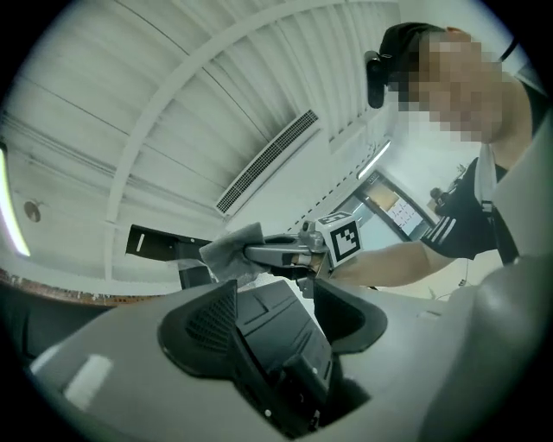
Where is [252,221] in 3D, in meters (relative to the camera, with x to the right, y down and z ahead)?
(-0.321, 0.046, 1.787)

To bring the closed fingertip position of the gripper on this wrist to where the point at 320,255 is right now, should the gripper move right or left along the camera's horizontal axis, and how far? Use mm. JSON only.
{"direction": "right", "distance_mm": 61}

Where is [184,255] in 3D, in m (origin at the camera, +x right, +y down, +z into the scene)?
(-0.182, 0.076, 0.224)

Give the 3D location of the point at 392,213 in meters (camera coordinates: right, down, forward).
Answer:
(3.112, -0.118, 2.808)

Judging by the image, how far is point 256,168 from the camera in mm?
1224

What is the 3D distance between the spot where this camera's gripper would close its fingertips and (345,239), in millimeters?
127

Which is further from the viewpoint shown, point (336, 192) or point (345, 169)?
point (336, 192)

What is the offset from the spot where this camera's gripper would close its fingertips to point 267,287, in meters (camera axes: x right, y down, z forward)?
(-0.047, 0.263, 0.439)

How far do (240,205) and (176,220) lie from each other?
0.85m

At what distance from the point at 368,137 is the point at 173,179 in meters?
3.60

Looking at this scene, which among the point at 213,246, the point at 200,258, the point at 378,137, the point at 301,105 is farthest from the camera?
the point at 378,137

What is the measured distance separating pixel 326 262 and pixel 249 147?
1425 millimetres

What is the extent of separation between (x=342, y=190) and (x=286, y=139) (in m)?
2.74

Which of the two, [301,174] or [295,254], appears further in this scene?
[301,174]

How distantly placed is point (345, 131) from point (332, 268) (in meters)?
2.42

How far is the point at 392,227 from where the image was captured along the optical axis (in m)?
2.76

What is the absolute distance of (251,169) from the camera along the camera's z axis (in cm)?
122.4

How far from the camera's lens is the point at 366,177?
3.26 m

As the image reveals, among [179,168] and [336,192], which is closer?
[179,168]

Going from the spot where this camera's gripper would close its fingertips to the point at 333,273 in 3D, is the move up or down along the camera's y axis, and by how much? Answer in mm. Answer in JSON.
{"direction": "down", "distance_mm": 41}

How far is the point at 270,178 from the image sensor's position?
4.559 ft

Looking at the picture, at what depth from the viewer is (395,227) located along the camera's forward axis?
2.73 m

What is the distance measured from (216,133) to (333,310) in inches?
54.19

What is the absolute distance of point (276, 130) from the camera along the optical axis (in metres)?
1.30

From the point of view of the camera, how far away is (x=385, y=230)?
112.46 inches

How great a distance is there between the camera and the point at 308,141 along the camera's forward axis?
1261 mm

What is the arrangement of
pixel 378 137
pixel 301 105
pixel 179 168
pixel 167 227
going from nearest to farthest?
pixel 179 168, pixel 301 105, pixel 167 227, pixel 378 137
